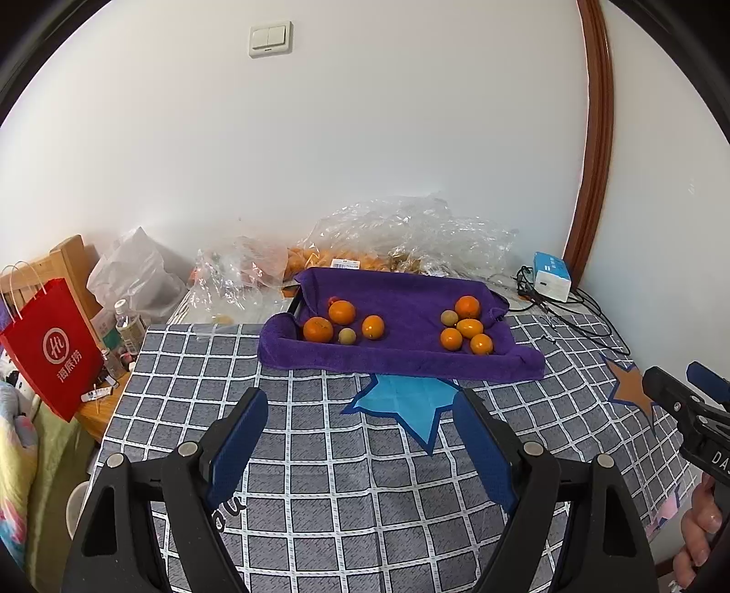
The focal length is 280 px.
The point at x=469, y=299 appears at a camera distance of 42.7 cm.
The point at x=329, y=375 appears at a camera distance of 34.7 cm.
The point at x=304, y=182 appears at a camera distance of 53.3 cm.
The point at x=299, y=107 appears at a camera distance of 43.8 cm.
The point at x=250, y=544 appears at a camera distance of 17.2 cm.
The point at x=557, y=358 appears at a camera distance of 36.6 cm.
